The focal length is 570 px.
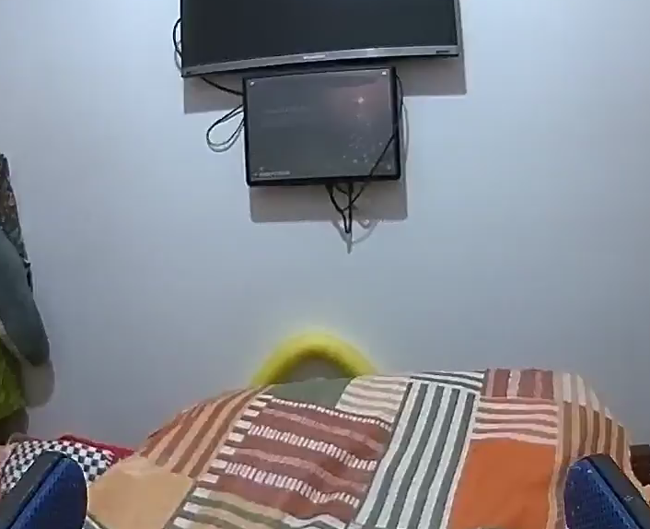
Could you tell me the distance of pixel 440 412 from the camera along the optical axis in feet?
2.510

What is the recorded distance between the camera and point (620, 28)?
131.1 cm

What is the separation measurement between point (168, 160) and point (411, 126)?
67.0 centimetres

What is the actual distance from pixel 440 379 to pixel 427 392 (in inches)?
1.60

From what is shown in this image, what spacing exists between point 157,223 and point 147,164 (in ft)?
0.565

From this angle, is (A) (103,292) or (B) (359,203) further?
(A) (103,292)

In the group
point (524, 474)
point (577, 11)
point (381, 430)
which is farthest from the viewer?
point (577, 11)

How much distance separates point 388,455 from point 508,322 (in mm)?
873

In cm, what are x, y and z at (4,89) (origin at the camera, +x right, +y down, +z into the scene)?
(-104.5, -58.8, 159.5)

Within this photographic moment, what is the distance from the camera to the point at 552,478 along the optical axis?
1.980ft

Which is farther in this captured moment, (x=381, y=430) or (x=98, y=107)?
(x=98, y=107)

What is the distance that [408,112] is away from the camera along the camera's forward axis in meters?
1.434

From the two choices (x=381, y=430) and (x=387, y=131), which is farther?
(x=387, y=131)

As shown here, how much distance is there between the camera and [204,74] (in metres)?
1.454

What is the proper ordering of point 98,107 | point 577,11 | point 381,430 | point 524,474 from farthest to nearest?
point 98,107 > point 577,11 > point 381,430 > point 524,474

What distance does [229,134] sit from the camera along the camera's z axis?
1.511 meters

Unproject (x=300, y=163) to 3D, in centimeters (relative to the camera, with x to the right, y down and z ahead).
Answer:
(-6.1, -25.3, 141.3)

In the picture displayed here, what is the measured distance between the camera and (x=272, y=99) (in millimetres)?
1404

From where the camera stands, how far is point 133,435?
1671 mm

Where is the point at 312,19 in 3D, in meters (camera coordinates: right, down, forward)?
(-0.031, -0.629, 1.371)

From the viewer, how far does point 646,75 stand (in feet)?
4.314

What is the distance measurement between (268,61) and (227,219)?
441mm

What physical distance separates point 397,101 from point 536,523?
107.7cm
